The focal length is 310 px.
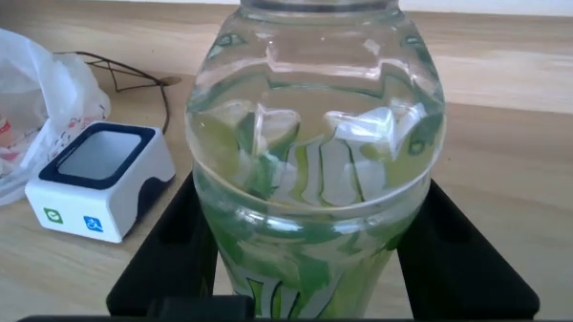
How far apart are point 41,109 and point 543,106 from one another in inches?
29.81

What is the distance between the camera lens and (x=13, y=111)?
1.468 feet

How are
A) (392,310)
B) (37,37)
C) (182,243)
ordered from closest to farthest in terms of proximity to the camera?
(182,243) < (392,310) < (37,37)

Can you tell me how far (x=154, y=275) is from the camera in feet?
0.233

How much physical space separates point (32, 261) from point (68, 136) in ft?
0.539

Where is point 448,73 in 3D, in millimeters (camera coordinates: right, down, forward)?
(239, -130, 465)

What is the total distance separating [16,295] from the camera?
0.257 m

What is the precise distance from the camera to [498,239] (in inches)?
11.48

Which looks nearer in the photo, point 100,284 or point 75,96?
point 100,284

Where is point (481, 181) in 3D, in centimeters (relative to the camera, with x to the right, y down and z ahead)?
(21.8, 2.2, 35.1)

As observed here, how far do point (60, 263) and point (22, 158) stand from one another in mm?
213

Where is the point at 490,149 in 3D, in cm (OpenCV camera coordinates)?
(25.6, -1.4, 39.5)

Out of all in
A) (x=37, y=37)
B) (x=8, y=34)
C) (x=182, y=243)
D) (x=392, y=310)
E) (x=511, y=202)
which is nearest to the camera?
(x=182, y=243)

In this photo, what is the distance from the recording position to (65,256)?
0.285m

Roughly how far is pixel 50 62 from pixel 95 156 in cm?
21.0

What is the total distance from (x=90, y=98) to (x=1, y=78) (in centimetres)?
13.9

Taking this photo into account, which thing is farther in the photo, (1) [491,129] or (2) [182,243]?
(1) [491,129]

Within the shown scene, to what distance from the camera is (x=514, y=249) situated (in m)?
0.282

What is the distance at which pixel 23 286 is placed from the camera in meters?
0.263

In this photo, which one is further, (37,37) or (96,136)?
(37,37)

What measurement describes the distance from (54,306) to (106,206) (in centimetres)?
8.7

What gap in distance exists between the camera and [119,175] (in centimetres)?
28.2

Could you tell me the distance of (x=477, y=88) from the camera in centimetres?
46.4
